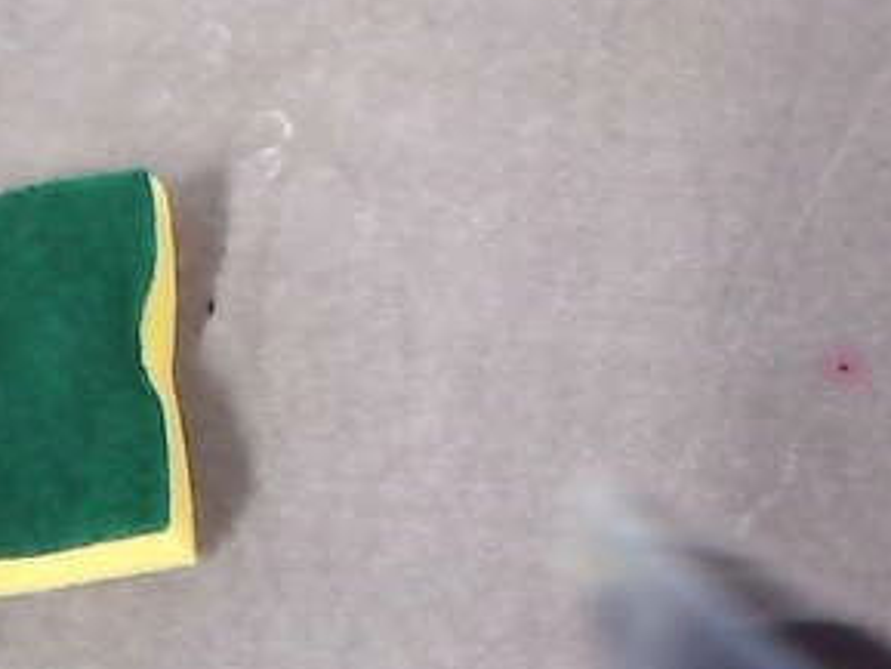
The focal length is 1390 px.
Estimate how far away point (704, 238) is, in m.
0.348
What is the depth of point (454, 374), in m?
0.352
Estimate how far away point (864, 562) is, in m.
0.308
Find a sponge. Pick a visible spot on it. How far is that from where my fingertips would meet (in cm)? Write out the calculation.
Where the fingertips would meet: pixel (254, 511), depth ≈ 13.4 cm
Sponge: pixel (50, 279), depth ≈ 35.6 cm
Forward = object depth − fingertip depth = 35.6 − 13.4 = 22.2 cm
Right of the fingertips ≈ -5.2 cm
Down from the fingertips ≈ -1.7 cm
Distance = √(forward² + right² + down²) = √(22.2² + (-5.2)² + (-1.7)²) = 22.9 cm
